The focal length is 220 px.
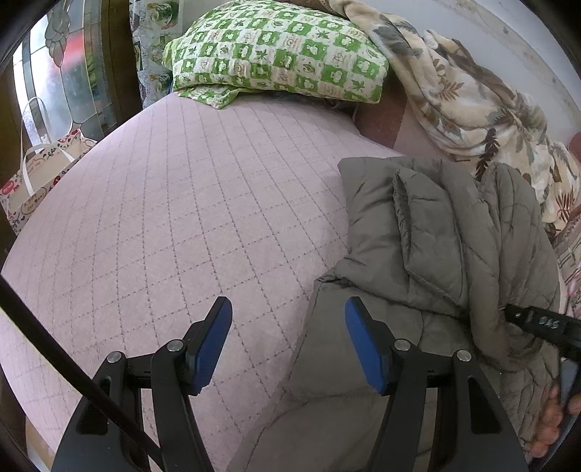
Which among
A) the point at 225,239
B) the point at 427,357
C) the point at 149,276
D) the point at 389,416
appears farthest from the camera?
the point at 225,239

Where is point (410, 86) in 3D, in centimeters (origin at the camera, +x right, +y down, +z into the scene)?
(23.9, -30.8, 31.1)

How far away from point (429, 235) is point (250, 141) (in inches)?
11.80

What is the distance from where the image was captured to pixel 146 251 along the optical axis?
20.1 centimetres

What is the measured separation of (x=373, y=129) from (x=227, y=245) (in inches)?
17.11

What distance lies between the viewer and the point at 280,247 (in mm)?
227

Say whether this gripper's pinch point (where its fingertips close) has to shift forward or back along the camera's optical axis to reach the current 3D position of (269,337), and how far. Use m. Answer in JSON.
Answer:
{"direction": "forward", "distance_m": 0.042}

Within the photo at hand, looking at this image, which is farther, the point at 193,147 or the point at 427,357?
the point at 193,147

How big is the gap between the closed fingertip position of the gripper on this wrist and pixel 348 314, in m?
0.04

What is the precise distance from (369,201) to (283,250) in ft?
0.33

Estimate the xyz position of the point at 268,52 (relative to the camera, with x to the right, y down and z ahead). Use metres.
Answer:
(-0.039, -0.361, 0.309)

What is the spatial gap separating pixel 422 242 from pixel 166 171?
1.082 ft

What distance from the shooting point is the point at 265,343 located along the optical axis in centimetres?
16.9

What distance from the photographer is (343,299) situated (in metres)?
0.17

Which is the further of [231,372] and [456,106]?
[456,106]

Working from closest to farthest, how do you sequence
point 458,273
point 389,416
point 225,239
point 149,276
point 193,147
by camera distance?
1. point 389,416
2. point 458,273
3. point 149,276
4. point 225,239
5. point 193,147

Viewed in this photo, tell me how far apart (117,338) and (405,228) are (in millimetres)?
281

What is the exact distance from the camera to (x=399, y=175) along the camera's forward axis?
0.21 m

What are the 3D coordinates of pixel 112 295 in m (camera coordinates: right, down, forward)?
(-0.174, 0.051, 0.165)

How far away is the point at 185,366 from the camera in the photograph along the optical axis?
2.48 inches

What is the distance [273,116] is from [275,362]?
416mm

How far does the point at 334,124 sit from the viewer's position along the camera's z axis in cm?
42.3

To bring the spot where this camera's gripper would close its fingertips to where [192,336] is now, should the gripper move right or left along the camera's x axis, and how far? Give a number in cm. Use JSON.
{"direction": "left", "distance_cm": 3.8}

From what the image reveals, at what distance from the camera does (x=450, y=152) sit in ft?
1.26

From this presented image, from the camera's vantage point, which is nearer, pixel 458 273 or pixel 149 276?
pixel 458 273

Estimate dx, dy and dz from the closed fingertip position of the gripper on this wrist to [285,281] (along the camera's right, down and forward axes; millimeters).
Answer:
(-3, 1, 75)

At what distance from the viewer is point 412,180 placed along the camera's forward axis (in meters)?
0.21
